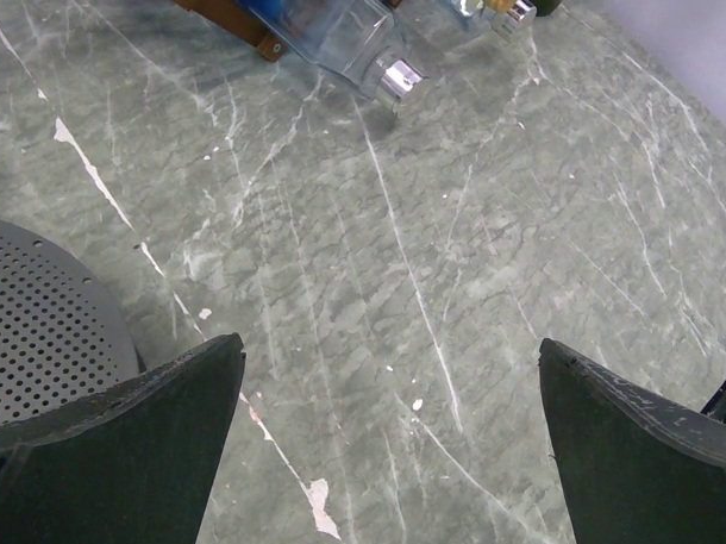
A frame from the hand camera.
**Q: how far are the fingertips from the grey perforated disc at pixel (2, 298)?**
18.8 cm

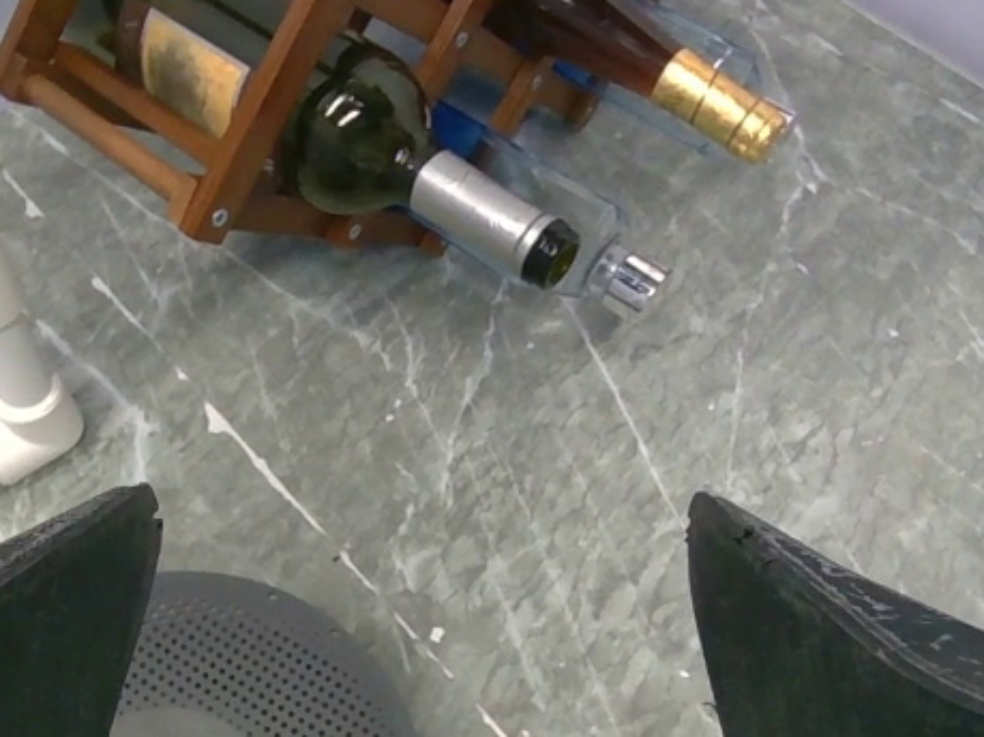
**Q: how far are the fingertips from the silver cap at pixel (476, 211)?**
24.3 cm

